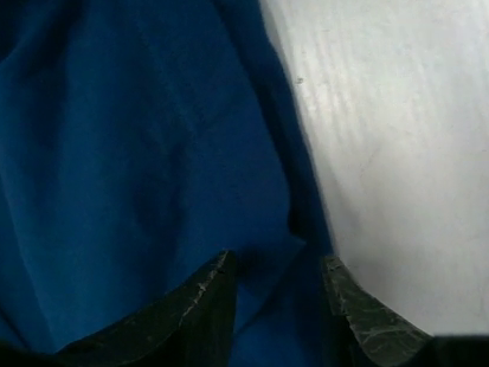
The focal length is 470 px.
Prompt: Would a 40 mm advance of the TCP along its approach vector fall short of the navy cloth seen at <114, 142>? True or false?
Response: False

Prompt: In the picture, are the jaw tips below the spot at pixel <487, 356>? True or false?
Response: False

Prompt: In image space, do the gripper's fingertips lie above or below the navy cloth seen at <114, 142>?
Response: Below

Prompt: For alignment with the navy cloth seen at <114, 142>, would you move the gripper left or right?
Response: left

